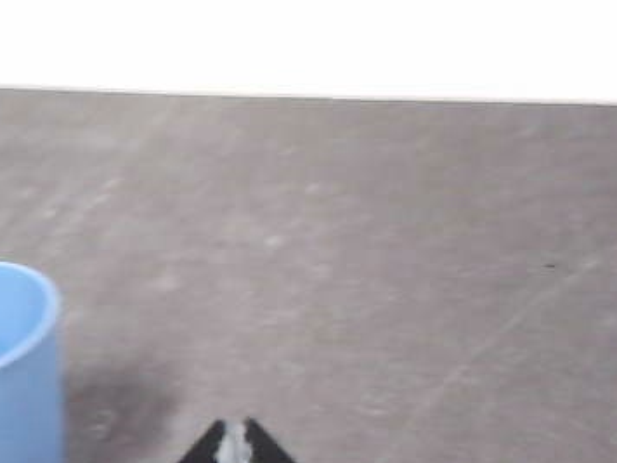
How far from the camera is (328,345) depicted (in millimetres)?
450

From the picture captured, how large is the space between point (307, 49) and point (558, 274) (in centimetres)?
35.0

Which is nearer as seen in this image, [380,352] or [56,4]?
[380,352]

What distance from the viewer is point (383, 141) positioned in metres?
0.688

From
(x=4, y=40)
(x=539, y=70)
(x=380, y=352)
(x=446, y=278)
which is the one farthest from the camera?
(x=4, y=40)

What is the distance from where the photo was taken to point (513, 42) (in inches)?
28.40

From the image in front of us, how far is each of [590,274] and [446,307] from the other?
98mm

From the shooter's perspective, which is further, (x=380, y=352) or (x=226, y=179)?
(x=226, y=179)

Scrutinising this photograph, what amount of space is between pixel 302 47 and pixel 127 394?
43.5 centimetres

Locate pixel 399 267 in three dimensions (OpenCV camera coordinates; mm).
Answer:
(59, 24, 519)

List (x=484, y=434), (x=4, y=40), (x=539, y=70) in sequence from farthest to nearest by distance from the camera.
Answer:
(x=4, y=40) → (x=539, y=70) → (x=484, y=434)

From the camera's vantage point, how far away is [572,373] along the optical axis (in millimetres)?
429

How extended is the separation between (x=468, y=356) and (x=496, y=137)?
29.4 centimetres

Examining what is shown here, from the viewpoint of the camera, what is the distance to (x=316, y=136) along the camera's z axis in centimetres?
69.8

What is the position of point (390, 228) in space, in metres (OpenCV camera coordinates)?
(0.058, -0.002, 0.563)

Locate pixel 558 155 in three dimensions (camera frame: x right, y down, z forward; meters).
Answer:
(0.198, -0.060, 0.654)

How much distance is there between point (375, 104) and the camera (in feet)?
2.475

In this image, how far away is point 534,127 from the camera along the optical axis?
70.2cm

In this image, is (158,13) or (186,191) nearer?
(186,191)

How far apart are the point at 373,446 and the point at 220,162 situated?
336 mm

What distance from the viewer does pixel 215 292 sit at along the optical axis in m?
0.498

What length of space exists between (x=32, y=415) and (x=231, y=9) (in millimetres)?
528

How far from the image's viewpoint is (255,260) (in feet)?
1.731
